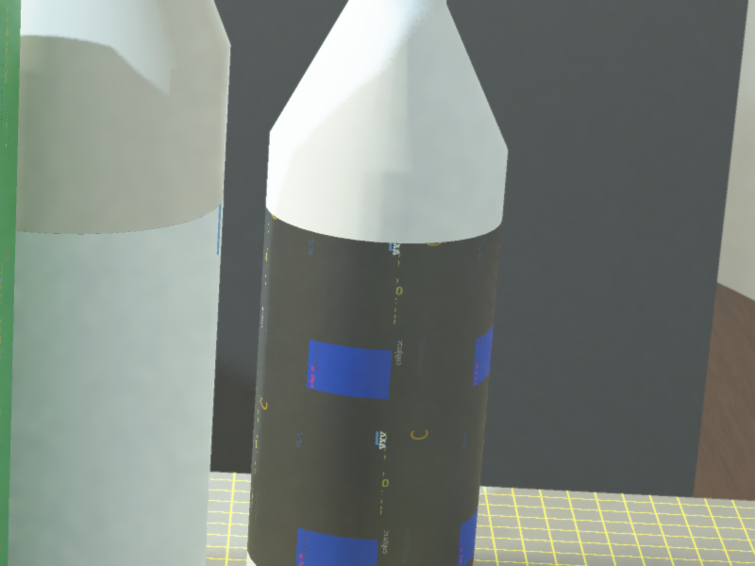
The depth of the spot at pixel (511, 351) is 44.8 in.
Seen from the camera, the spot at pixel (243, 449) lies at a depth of 45.3 in.
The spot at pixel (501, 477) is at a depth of 45.5 in.
